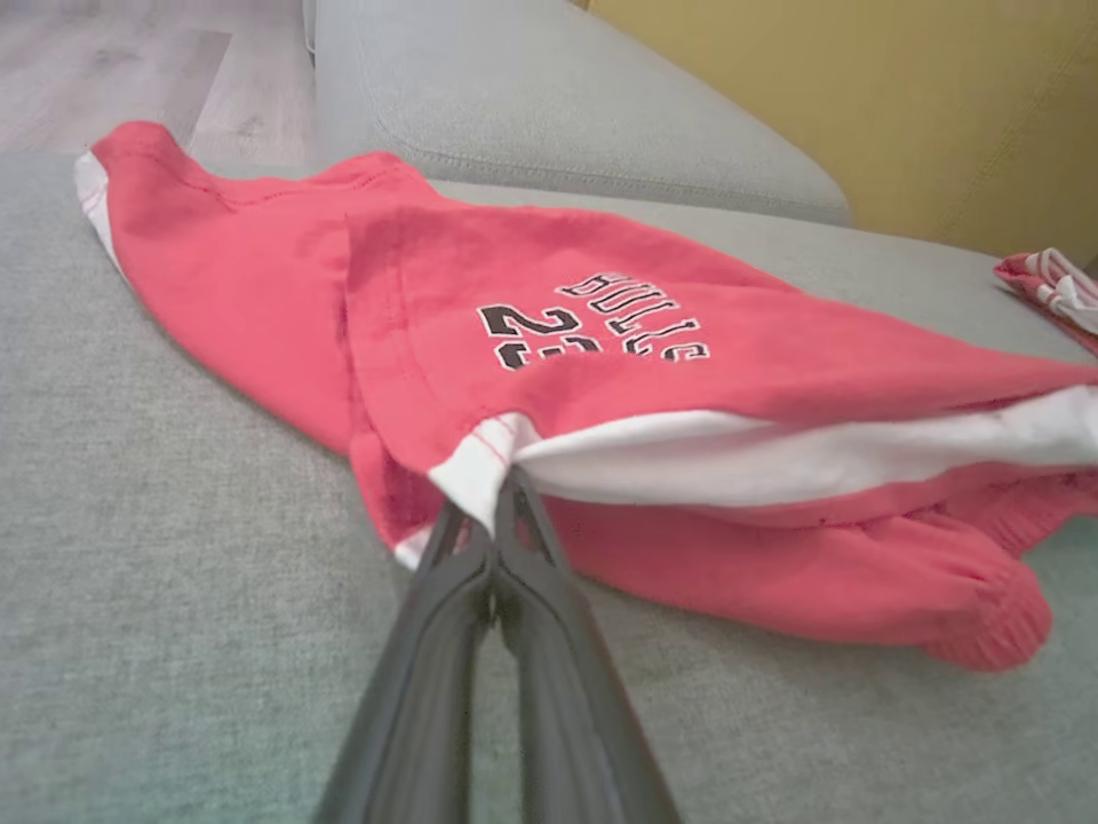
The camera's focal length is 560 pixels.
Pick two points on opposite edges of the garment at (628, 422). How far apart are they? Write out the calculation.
Actual size ≈ 27.9 cm
Opposite edges: (132, 285), (1045, 537)
Size in pixels = √((1045 - 132)² + (537 - 285)²) = 947 px
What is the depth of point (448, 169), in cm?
45.9
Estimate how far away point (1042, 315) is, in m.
0.348
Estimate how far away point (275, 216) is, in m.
0.210
